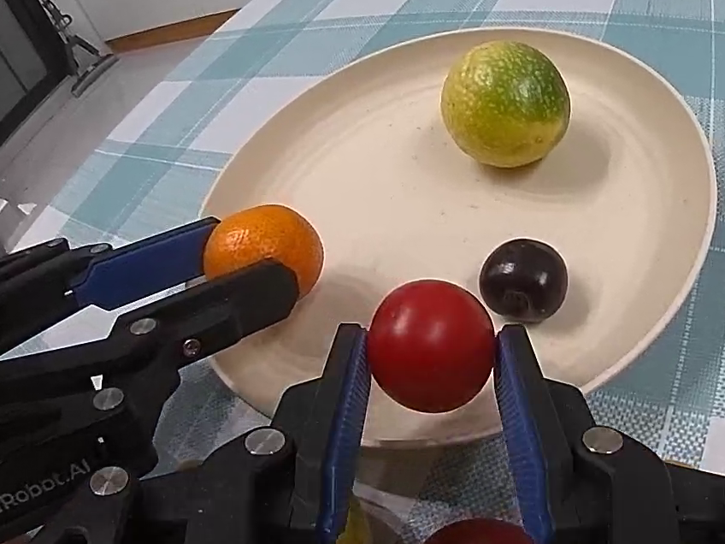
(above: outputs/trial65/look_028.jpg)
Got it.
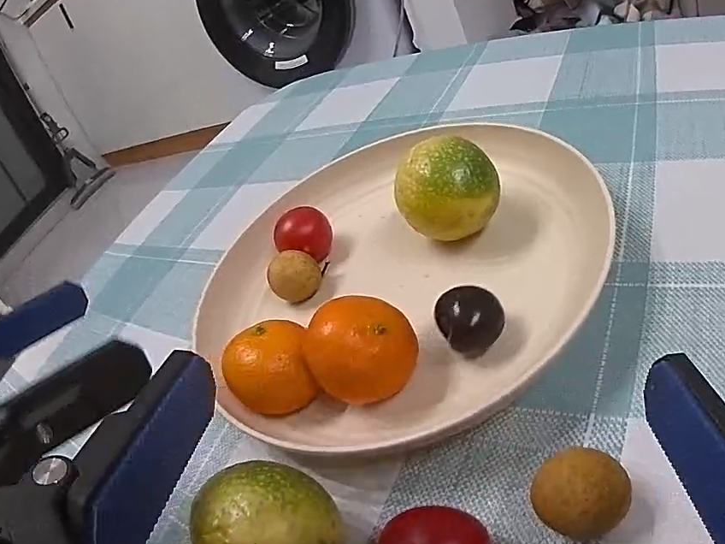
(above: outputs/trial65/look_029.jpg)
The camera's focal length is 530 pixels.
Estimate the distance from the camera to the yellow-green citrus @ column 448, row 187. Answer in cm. ~22 centimetres
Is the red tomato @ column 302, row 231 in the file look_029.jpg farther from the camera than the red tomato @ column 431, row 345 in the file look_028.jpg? yes
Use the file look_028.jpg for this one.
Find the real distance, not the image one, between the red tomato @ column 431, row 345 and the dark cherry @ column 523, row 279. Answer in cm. ~5 centimetres
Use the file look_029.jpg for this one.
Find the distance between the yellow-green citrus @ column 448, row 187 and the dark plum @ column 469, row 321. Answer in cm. ~6 centimetres
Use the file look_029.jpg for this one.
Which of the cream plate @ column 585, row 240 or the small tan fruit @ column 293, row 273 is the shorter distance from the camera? the cream plate
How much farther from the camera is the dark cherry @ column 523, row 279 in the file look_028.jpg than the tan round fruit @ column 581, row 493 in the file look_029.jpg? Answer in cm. 3 centimetres
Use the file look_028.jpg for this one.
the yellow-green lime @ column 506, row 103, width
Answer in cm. ~5 centimetres
